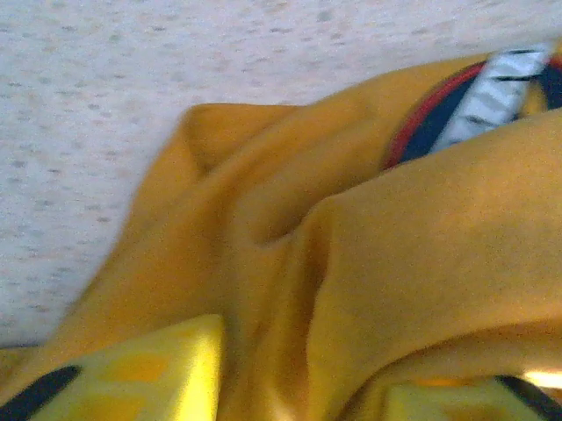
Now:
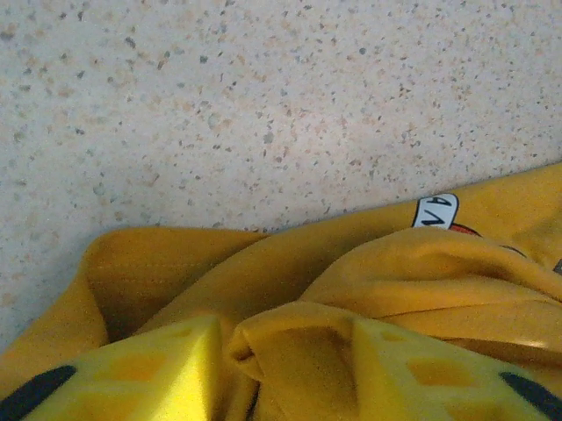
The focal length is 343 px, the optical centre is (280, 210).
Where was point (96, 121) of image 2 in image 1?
[170, 19]
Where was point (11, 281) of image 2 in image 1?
[121, 158]
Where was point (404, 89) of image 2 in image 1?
out of view
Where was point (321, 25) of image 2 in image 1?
out of view
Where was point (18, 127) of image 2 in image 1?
[113, 31]
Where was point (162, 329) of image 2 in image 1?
on the gripper
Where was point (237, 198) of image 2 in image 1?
[299, 77]
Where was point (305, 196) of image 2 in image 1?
[367, 71]
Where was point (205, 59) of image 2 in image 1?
out of view
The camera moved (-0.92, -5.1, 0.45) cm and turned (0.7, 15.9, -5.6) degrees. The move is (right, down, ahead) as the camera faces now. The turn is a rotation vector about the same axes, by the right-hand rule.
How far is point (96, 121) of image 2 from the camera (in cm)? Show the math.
Same point in image 1: (170, 19)
Lens distortion: small
Corrected for the turn = (170, 19) rotated by (-0.7, -15.9, 5.6) degrees = (76, -17)
Parallax in y = -17 - 121 = -138 px
Pixels from centre = -17 - 210 = -227 px
Depth = (focal length * move down - pixels from centre * move ahead) / parallax = (343 * (-5.1) - (-227) * 0.45) / (-138) = (-1749.3 - (-102.15)) / (-138) = -1647.15 / (-138) = 11.9 cm
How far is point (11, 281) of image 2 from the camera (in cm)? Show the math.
Same point in image 1: (121, 158)
Lens distortion: small
Corrected for the turn = (121, 158) rotated by (-0.7, -15.9, 5.6) degrees = (-8, 129)
Parallax in y = 129 - 281 = -152 px
Pixels from centre = 129 - 210 = -81 px
Depth = (focal length * move down - pixels from centre * move ahead) / parallax = (343 * (-5.1) - (-81) * 0.45) / (-152) = (-1749.3 - (-36.45)) / (-152) = -1712.85 / (-152) = 11.3 cm
